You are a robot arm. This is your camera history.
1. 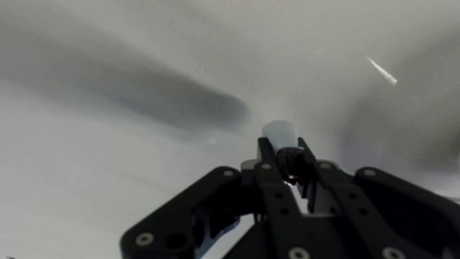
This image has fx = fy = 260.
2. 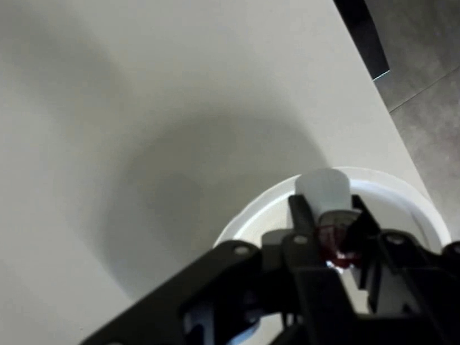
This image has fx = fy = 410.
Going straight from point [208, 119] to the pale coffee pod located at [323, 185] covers 0.113 metres.
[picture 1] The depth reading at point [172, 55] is 0.161 metres.
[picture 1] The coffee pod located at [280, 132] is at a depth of 0.157 metres.
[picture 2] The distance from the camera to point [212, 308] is 0.103 metres.
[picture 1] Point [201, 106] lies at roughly 0.184 metres from the camera.
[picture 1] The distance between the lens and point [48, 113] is 0.192 metres.
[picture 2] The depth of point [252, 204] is 0.211 metres.
